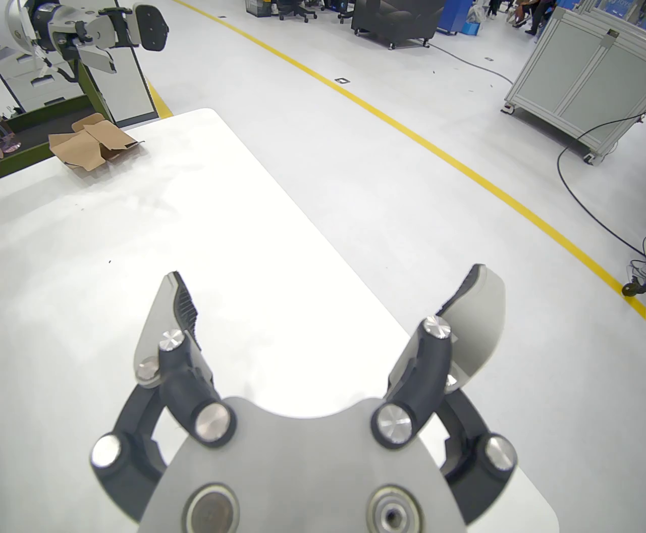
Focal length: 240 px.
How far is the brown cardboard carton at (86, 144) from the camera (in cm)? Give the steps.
True size ≈ 13.5 cm
Opposite edges: (59, 158), (119, 128)
Size in the image = √((119 − 59)² + (158 − 128)²) = 67 px
Distance from the camera = focal length × true size ÷ size in the image = 240 × 13.5 ÷ 67 = 48.4 cm
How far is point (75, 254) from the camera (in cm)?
37.1
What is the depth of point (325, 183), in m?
1.408
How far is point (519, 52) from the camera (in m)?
3.765
